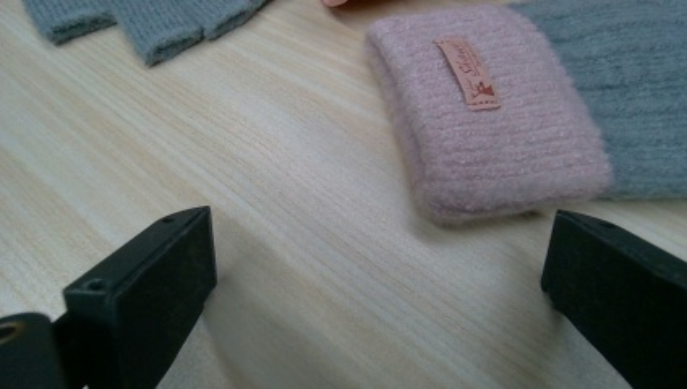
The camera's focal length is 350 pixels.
1. Find the distance between the point at (370, 102) and the camera. I need it in m.
0.129
2. Find the distance between the point at (569, 350) and the camera. I need it in m.
0.091
3. Find the distance between the point at (657, 203) and the camera. I need it in m.
0.109
4. Find the distance between the point at (459, 240) and the camera. I need it in m.
0.105
5. Find the distance between the point at (247, 39) and the camera. I need it in m.
0.145
6. Find the distance between the point at (533, 222) and the camera. I need it in m.
0.107
7. Please give distance of the point at (569, 350) from the point at (247, 39). I need it in m.
0.154
8. What is the distance between the camera and the point at (313, 300)? I need it in m.
0.098
